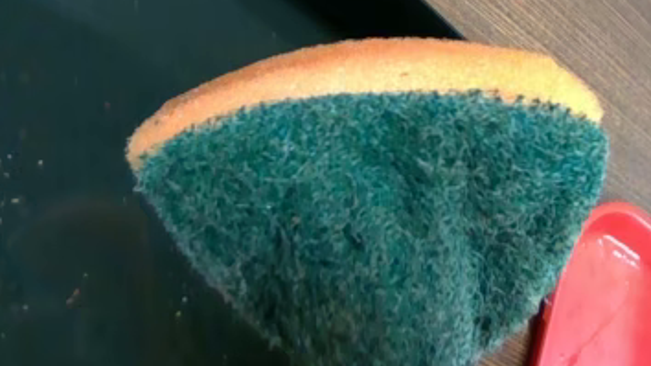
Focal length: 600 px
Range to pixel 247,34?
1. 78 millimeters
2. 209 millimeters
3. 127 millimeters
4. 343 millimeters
2
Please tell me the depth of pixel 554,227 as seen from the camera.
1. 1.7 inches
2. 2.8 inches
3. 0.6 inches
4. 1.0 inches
2
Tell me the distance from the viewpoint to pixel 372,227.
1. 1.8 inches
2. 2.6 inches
2
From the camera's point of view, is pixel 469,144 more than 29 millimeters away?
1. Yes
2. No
1
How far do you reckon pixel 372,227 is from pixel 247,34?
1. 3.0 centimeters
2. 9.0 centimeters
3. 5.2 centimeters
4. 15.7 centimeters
4
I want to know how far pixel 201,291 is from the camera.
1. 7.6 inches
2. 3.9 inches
1
